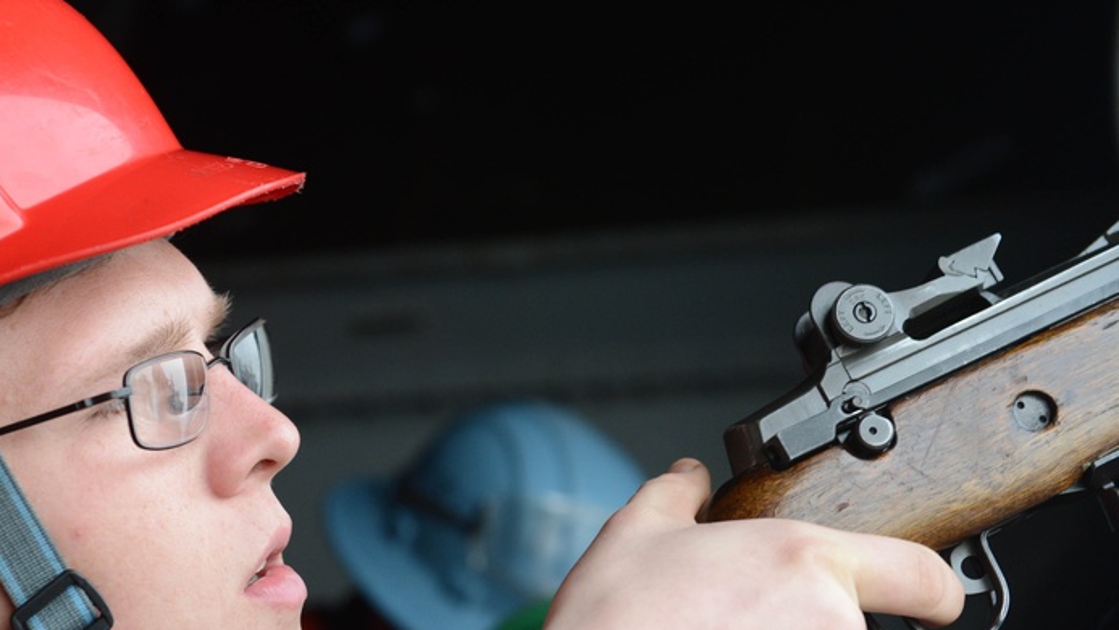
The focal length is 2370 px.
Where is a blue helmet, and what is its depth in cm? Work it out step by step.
Position in the image: (478, 520)
Opposite edges: (359, 585), (617, 446)
Apparent size = sqrt((617 - 359)^2 + (585 - 446)^2) = 293 px
Real size: about 21.1 cm
Depth = focal length * real size / apparent size = 2370 * 21.1 / 293 = 170.7 cm
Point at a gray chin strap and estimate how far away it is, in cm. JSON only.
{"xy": [29, 561], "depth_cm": 71.6}
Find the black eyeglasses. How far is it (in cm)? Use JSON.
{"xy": [147, 398], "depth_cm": 73.9}
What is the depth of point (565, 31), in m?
2.367
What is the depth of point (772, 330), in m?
2.310
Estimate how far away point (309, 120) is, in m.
2.431
